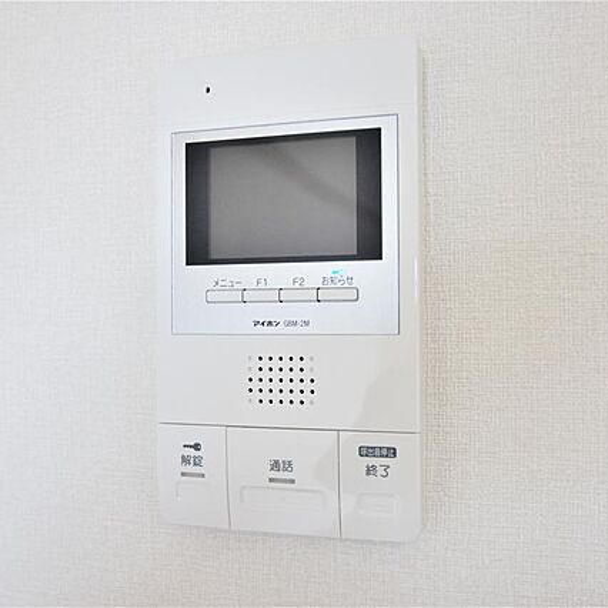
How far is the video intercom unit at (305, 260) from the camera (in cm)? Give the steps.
Edges: (288, 49), (292, 535)
True size ≈ 23.6 cm
Size in pixels = √((292 - 288)² + (535 - 49)²) = 486 px
Focal length ≈ 680 px
Depth = focal length · true size / size in pixels = 680 · 23.6 / 486 = 33.0 cm
